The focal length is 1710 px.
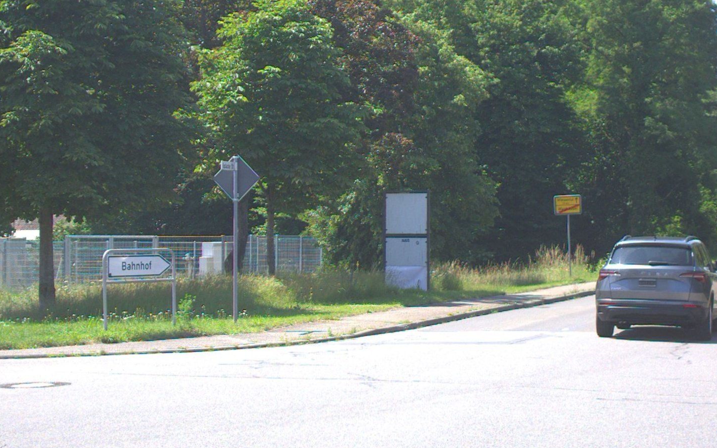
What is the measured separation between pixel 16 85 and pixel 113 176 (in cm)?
256

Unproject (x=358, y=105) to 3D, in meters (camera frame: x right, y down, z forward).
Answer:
(0.00, -2.66, 38.68)

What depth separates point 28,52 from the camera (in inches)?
1255

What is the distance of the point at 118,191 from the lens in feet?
111

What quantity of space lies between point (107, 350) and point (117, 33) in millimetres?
14337

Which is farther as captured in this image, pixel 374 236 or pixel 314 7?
pixel 374 236

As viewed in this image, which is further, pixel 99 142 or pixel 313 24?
pixel 313 24

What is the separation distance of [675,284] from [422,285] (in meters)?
16.1

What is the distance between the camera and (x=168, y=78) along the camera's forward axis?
33.7 metres

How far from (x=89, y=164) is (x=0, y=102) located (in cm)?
205

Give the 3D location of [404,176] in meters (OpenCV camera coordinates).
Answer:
(1.28, -1.31, 47.53)

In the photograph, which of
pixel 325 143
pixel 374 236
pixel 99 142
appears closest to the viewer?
pixel 99 142

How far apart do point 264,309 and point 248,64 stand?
718cm

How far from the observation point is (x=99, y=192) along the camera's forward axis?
3209cm

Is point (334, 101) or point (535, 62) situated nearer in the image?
point (334, 101)

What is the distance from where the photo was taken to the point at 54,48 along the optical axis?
104ft

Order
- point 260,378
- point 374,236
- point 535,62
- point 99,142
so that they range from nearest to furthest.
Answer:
point 260,378 < point 99,142 < point 374,236 < point 535,62

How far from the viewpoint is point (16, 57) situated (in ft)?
104

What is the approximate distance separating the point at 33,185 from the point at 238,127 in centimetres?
677

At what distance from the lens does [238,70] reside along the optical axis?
3817 centimetres

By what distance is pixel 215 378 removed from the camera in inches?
720

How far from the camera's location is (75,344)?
24.3 meters

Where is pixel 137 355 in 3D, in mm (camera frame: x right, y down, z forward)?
(-2885, 1708, 22228)
